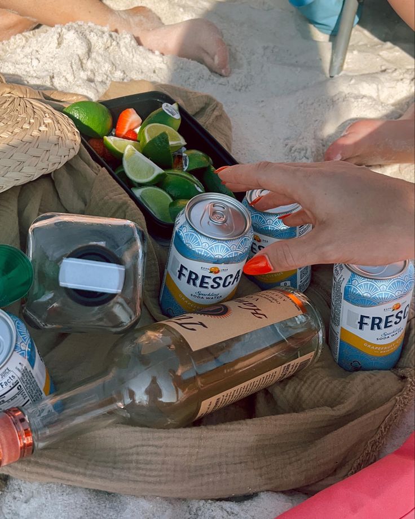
Along whichever side is longest, how long is the blue and white can seen at (206,253)? Reply in plain English.

116 mm end to end.

Could you tell me the width of the lime wedge seen at (159,129)? Reply in plain English.

About 29 mm, judging by the image.

Which lies at a shorter distance from the camera: the blue and white can seen at (206,253) or the black plastic tray seen at (184,130)? Reply in plain English.

The blue and white can, I think.

